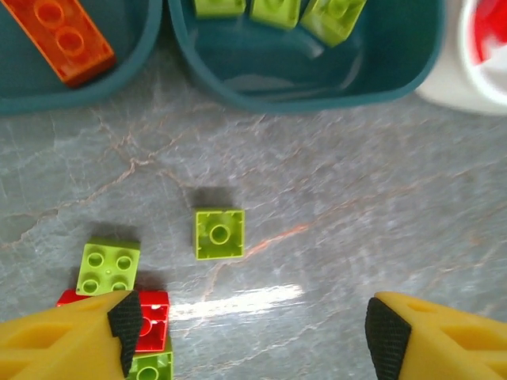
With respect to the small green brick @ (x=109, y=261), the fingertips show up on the right side of the frame.
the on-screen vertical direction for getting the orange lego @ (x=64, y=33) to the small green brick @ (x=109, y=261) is down
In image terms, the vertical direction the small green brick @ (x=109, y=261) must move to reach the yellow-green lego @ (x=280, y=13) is up.
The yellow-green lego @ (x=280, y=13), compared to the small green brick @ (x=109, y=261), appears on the right side in the image.
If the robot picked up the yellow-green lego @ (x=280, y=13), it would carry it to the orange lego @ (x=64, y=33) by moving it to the left in the frame.
